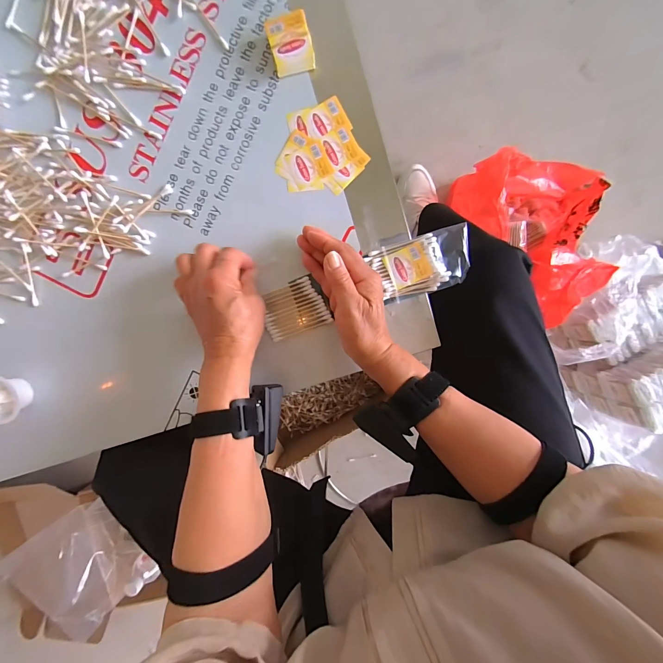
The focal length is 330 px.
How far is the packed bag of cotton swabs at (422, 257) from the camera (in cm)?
36.1
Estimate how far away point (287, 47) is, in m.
0.33
